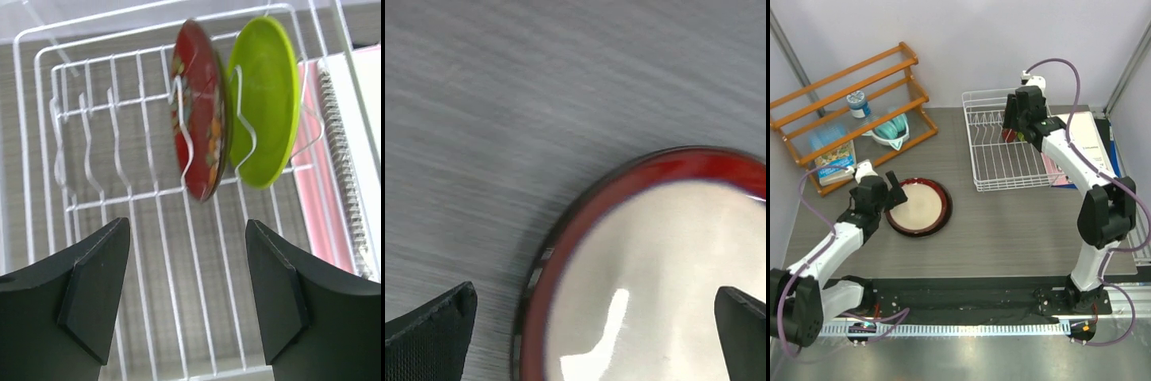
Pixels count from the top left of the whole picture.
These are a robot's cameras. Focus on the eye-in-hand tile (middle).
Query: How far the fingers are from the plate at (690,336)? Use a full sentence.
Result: Right now, the plate at (690,336) is 10.7 centimeters from the gripper tips.
